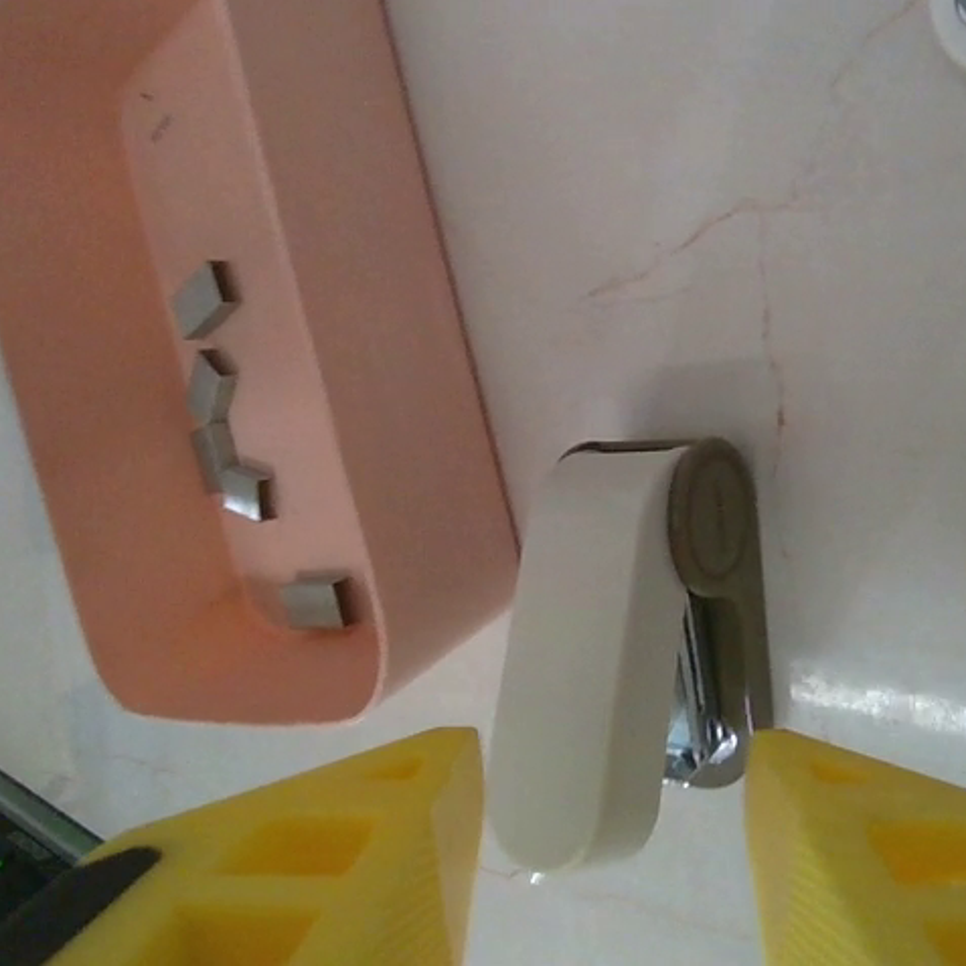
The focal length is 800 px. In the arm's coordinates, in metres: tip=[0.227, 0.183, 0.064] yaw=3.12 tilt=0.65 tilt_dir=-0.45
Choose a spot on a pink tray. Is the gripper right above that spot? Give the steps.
Pink tray: pixel (430, 298)
Where the gripper would land: (794, 619)
Error right in the image ≈ -0.076 m
Error up in the image ≈ 0.054 m
Image right, in the arm's axes = (cos(yaw), sin(yaw)) = (cos(3.12), sin(3.12)) = (-1.000, 0.022)
Image up, in the arm's axes = (-sin(yaw), cos(yaw)) = (-0.022, -1.000)
Move = error right × image right + error up × image up = -0.076 × (-1.000, 0.022) + 0.054 × (-0.022, -1.000) = (0.075, -0.056) m
Goal = tip + move = (0.227, 0.183) + (0.075, -0.056) = (0.302, 0.127) m
Distance to move = √(0.075² + (-0.056)²) = 0.094 m
Lined up (within 0.02 m)? 0.094 ≥ 0.02, so no
